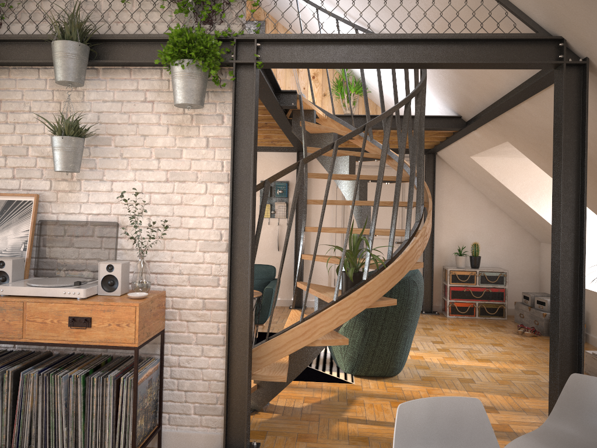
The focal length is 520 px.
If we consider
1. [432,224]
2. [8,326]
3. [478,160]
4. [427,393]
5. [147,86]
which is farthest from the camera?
[432,224]

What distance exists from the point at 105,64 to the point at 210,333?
1787mm

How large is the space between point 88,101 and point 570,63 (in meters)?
2.89

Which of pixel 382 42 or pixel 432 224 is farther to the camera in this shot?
pixel 432 224

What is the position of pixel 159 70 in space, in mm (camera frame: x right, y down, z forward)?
(-867, -818, 3223)

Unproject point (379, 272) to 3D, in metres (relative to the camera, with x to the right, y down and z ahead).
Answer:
(0.55, 0.48, 3.49)

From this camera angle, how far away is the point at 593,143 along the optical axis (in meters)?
3.77

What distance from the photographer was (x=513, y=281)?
7.63 metres

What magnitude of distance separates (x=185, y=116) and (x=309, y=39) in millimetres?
894

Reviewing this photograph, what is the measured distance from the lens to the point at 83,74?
3.07 metres

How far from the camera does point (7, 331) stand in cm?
279

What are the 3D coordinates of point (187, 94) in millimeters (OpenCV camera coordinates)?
(-632, -613, 2939)

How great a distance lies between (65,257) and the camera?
322 centimetres

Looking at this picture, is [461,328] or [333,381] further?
[461,328]

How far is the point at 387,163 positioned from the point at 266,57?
2.24 m

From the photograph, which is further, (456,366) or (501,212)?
(501,212)

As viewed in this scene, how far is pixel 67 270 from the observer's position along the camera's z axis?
3212 mm

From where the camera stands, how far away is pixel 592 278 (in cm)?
633

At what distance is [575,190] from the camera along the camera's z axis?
298 cm

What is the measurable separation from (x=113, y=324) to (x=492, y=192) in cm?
581

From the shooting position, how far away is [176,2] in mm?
3221

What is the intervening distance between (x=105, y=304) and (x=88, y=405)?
56cm

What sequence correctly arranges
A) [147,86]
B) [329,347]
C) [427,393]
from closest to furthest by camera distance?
1. [147,86]
2. [427,393]
3. [329,347]
